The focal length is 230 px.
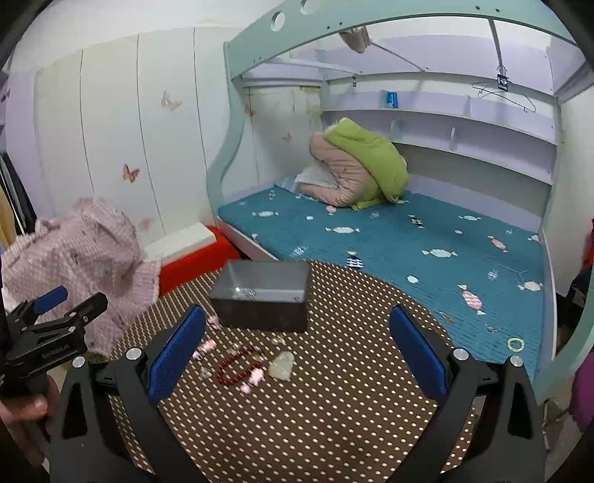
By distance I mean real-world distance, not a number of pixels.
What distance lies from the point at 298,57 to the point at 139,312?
212.9 centimetres

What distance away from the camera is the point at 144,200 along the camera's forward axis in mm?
1225

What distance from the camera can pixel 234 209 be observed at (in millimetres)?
1516

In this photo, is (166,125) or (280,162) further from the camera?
(280,162)

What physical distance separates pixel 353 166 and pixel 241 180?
82.8 centimetres

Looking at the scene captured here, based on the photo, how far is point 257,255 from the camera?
3.938ft

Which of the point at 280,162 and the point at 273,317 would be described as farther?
the point at 280,162

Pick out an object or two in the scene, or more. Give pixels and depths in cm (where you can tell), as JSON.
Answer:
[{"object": "pale green pendant", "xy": [282, 366], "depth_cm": 26.8}, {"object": "dark red bead bracelet", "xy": [238, 366]}, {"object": "small yellow-green bracelet", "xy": [515, 344]}, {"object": "teal cover", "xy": [408, 238], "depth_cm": 103.0}]

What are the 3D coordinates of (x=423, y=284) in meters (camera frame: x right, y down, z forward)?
(0.465, 0.157, 0.746)

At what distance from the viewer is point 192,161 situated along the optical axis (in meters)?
1.345

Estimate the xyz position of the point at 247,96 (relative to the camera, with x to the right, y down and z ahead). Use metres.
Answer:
(-0.358, -1.049, 1.389)

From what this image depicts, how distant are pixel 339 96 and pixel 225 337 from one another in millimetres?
2003

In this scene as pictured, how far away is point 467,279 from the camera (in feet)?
2.333

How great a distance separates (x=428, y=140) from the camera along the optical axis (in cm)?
125.2

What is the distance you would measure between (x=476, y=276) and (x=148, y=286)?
1.572 metres

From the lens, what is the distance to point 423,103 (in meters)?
1.176

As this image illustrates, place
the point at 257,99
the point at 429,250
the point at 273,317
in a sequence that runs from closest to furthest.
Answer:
the point at 273,317, the point at 429,250, the point at 257,99

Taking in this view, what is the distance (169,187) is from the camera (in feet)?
4.285
